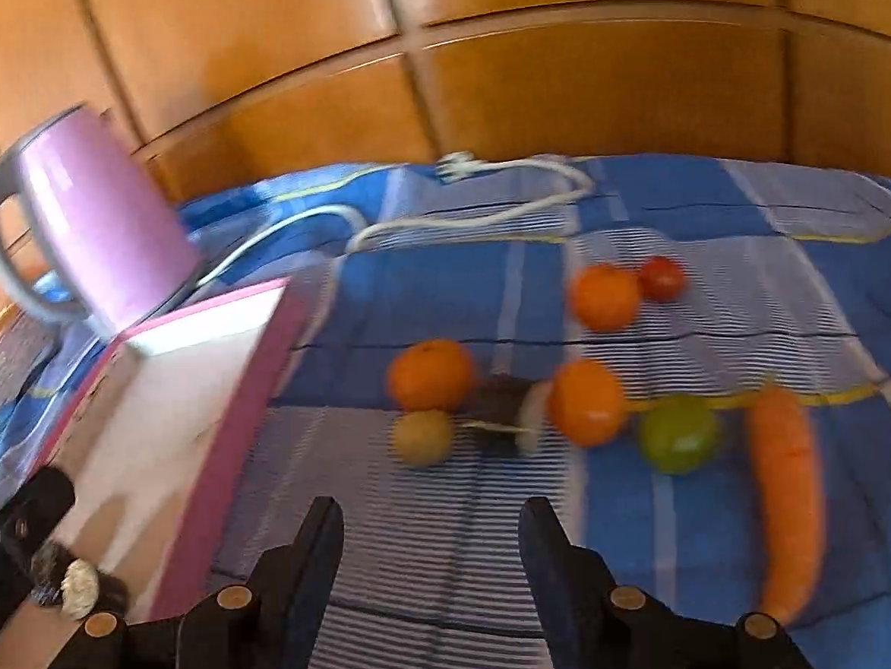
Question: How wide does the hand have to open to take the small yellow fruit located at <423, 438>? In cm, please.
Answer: Approximately 2.8 cm.

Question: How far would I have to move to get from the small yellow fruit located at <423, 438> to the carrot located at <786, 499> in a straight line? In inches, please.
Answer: Roughly 5.9 in.

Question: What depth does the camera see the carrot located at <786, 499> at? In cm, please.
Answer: It's roughly 12.9 cm from the lens.

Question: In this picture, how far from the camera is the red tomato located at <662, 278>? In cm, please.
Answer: Around 23.7 cm.

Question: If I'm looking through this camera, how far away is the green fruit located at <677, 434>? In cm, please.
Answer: The green fruit located at <677, 434> sits about 16.0 cm away.

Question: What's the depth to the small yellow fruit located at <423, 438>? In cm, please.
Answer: Somewhere near 20.0 cm.

